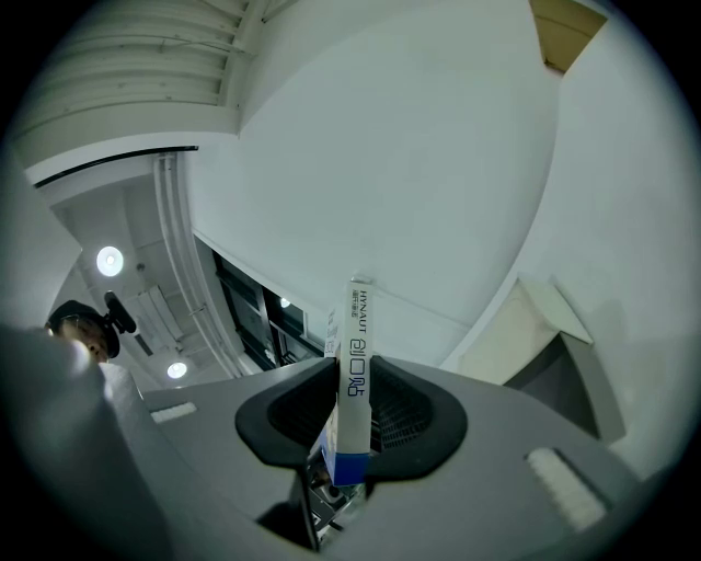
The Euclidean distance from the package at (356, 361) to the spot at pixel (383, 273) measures 61 cm.
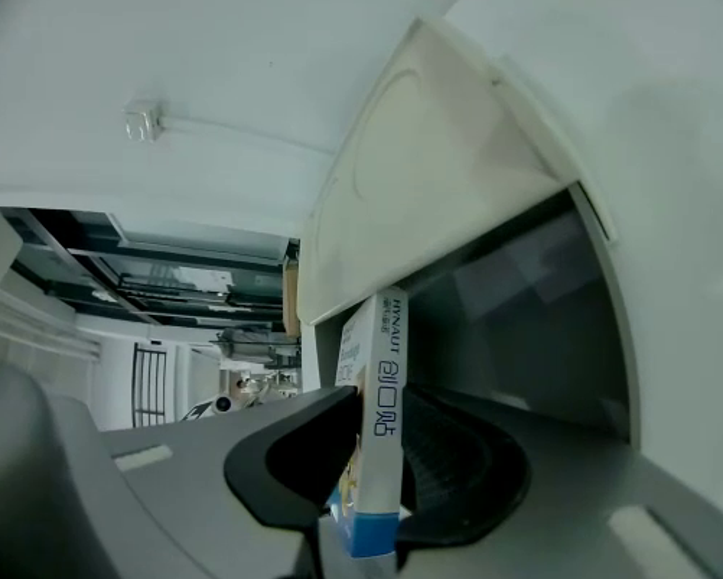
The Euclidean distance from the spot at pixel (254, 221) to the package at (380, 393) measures 75 cm.
